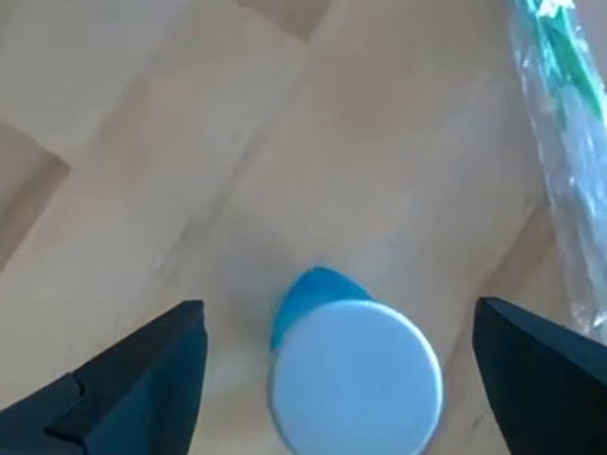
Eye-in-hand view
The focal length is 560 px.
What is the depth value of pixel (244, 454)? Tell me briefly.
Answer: 6.1 in or so.
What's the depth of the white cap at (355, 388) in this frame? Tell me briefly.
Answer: It's about 2.8 in away.
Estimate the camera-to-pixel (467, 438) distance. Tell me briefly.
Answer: That's 6.1 in.
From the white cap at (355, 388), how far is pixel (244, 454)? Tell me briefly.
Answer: Roughly 3.8 in in a straight line.
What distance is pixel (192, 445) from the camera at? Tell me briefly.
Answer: Roughly 6.1 in.
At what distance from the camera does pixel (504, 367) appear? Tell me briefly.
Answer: Pixel (504, 367) sits about 3.7 in away.
